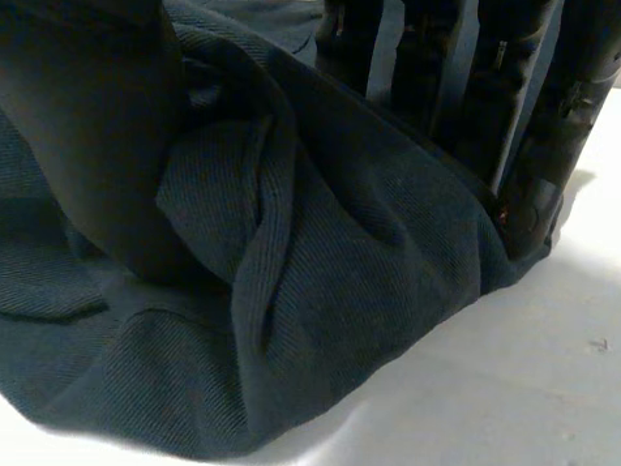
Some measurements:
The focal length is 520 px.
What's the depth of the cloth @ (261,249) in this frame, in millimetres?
77
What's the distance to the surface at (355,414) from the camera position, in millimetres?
95
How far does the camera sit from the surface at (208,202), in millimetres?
79
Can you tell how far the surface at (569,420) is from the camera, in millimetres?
90
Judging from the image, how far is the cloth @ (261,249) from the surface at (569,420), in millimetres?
65
